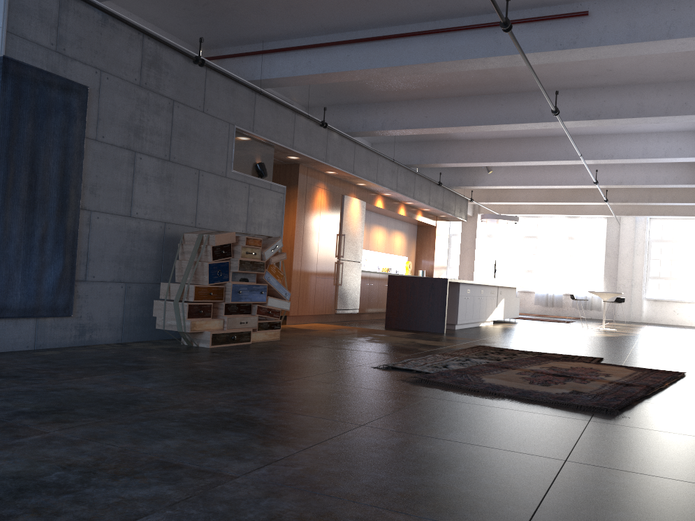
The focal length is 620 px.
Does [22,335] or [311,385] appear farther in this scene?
[22,335]

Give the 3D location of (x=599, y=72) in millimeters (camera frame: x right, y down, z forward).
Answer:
(3561, -2650, 8655)

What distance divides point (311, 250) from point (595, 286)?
14.9 meters

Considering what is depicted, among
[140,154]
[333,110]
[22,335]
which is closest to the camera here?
[22,335]

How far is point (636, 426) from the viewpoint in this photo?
383cm

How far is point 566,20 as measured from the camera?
22.0 feet

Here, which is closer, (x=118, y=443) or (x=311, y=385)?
(x=118, y=443)

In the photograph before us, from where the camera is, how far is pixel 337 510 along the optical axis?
2151 mm

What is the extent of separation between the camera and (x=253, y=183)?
853 cm

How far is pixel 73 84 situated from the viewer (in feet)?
19.5

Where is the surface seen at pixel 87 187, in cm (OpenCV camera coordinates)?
(-253, -71, 617)

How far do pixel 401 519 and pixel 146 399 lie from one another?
2.23 m

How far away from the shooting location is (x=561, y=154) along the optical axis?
1220 centimetres

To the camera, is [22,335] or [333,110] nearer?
[22,335]

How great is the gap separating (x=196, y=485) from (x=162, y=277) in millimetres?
5041

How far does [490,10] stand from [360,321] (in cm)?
695

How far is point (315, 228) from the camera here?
11.0 meters

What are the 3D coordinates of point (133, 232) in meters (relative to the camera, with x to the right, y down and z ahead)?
(-2.28, -0.30, 6.69)

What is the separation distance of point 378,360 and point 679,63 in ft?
18.8

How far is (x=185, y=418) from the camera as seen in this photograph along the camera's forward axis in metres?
3.38

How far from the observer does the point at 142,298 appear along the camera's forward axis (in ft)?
22.5

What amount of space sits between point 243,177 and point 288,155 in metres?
1.64

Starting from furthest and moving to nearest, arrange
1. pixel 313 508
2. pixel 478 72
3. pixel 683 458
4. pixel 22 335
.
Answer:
pixel 478 72 → pixel 22 335 → pixel 683 458 → pixel 313 508
